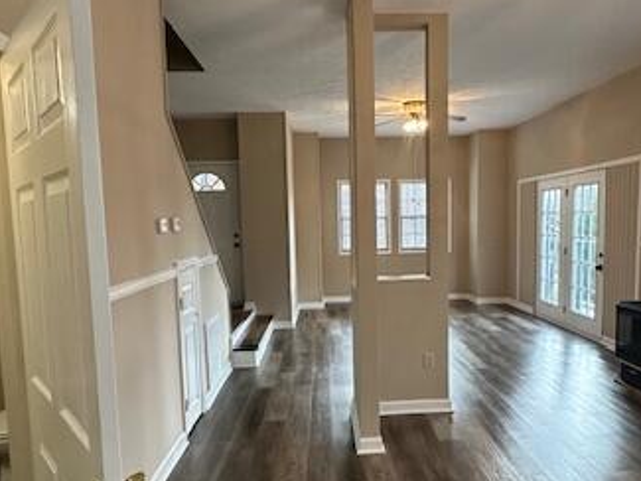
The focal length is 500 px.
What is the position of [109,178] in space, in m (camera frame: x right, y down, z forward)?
(-0.89, -0.26, 2.21)

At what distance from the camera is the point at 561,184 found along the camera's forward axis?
628 cm

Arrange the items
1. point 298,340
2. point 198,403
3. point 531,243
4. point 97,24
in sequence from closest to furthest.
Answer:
point 97,24 → point 198,403 → point 298,340 → point 531,243

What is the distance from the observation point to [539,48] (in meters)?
4.18

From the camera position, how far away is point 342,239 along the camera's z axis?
8.34 metres

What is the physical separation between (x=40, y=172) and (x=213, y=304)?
310 centimetres

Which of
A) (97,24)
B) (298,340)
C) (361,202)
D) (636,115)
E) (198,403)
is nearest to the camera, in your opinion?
(97,24)

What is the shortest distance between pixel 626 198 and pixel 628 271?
2.40 ft

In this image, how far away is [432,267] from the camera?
3.40 metres

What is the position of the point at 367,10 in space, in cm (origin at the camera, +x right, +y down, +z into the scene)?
(29, -131, 296)

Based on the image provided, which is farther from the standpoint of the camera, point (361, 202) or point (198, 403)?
point (198, 403)

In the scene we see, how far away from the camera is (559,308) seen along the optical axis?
629 centimetres

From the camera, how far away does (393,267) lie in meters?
8.18

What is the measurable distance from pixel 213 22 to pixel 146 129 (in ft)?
4.11

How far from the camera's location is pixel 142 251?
8.53 feet

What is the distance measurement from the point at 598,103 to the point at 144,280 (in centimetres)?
509

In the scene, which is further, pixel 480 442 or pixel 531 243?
pixel 531 243

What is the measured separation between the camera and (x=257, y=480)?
2741 mm

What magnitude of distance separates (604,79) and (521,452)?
409 centimetres

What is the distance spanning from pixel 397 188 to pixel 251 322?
356 cm

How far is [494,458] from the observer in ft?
9.33

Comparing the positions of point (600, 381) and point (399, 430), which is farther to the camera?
point (600, 381)

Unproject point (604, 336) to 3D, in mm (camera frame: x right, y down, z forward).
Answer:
(3113, 1055, 5270)
